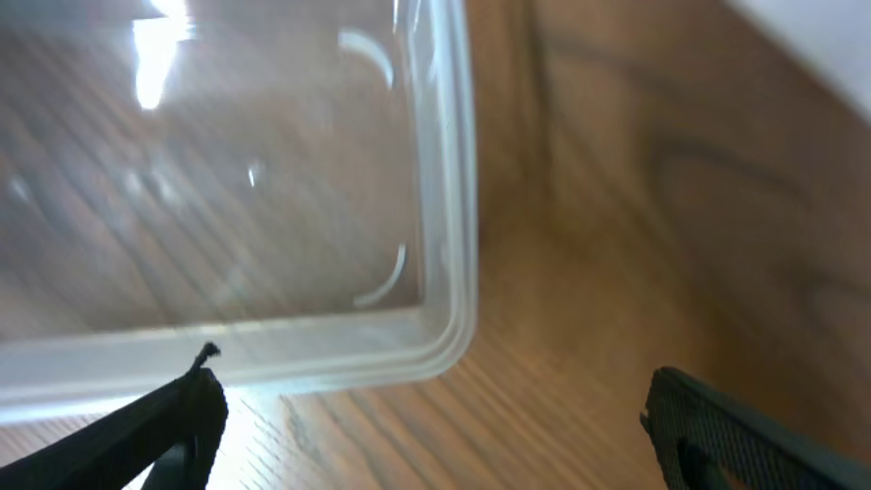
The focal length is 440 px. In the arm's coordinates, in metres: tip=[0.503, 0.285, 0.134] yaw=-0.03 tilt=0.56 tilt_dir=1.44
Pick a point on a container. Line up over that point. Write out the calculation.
Container: at (237, 135)
Going straight down, the gripper lands at: (415, 342)
Offset right in the image ~ -0.097 m
Offset up in the image ~ 0.109 m
Image right, in the arm's axes = (cos(yaw), sin(yaw)) = (cos(-0.03), sin(-0.03)) = (1.000, -0.030)
Image up, in the arm's axes = (-sin(yaw), cos(yaw)) = (0.030, 1.000)
Move = offset right * image right + offset up * image up = -0.097 * (1.000, -0.030) + 0.109 * (0.030, 1.000) = (-0.094, 0.112) m
Target = tip + move = (0.503, 0.285) + (-0.094, 0.112) = (0.409, 0.397) m
Length of the move = sqrt((-0.094)**2 + 0.112**2) = 0.146 m
Lined up before moving (within 0.02 m)? 0.146 >= 0.02, so no
